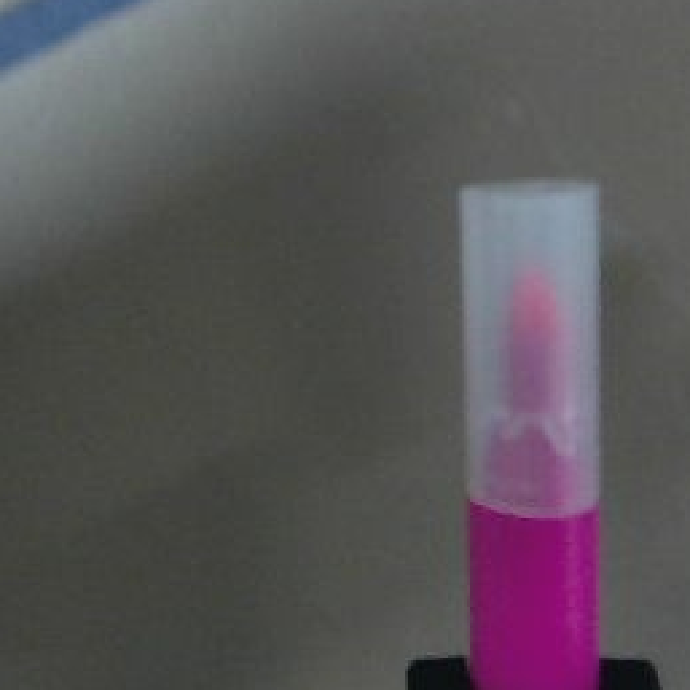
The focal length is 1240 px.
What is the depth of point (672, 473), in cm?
22.4
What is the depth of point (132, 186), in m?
0.218
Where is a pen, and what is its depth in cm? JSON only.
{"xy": [530, 232], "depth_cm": 14.1}
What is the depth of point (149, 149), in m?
0.217
